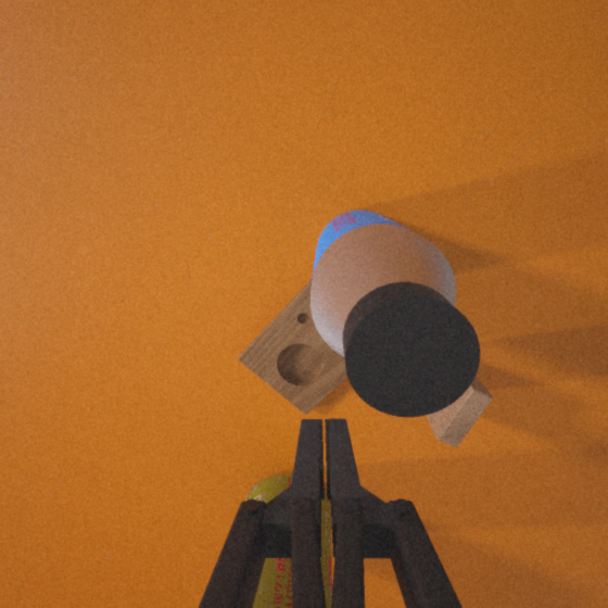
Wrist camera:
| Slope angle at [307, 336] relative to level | 0° |
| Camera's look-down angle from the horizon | 72° |
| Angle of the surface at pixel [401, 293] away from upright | 1° |
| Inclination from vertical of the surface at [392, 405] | 90° |
